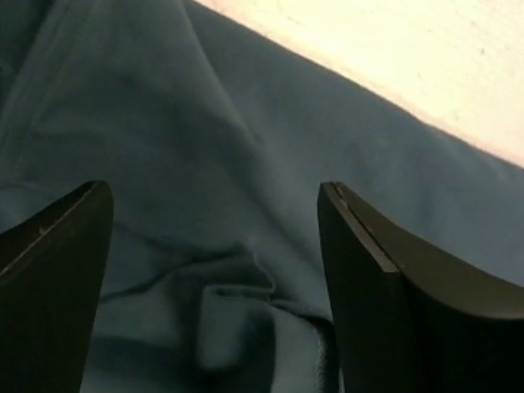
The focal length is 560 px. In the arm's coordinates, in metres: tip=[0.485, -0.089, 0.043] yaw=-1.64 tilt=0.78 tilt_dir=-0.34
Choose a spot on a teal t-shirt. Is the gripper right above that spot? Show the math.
Teal t-shirt: at (159, 109)
Spot straight below the gripper: (190, 165)
Offset right in the picture ≈ -0.010 m
Offset up in the picture ≈ 0.018 m
Picture right, in the arm's axes = (cos(yaw), sin(yaw)) = (cos(-1.64), sin(-1.64)) = (-0.069, -0.998)
Picture up, in the arm's axes = (-sin(yaw), cos(yaw)) = (0.998, -0.069)
Move = offset right × picture right + offset up × picture up = -0.010 × (-0.069, -0.998) + 0.018 × (0.998, -0.069) = (0.019, 0.009) m
Target = tip + move = (0.485, -0.089) + (0.019, 0.009) = (0.504, -0.080) m
Distance to move = √(0.019² + 0.009²) = 0.021 m
Lined up (within 0.02 m)? 0.021 ≥ 0.02, so no
